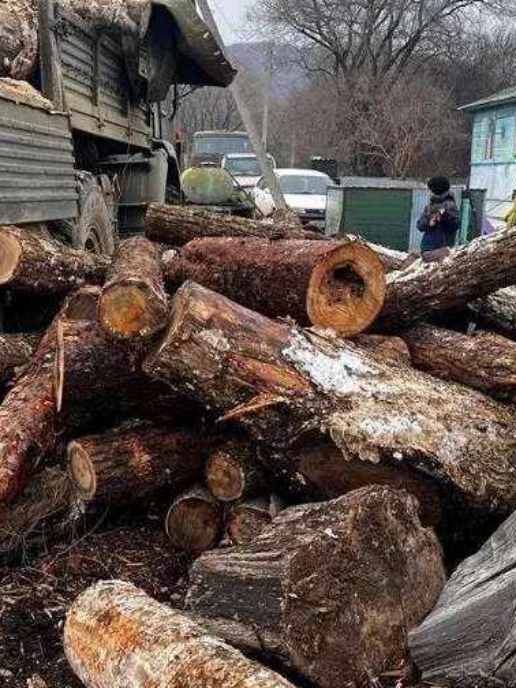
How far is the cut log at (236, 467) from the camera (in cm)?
350.0
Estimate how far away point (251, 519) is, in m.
3.408
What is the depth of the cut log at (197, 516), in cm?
355.9
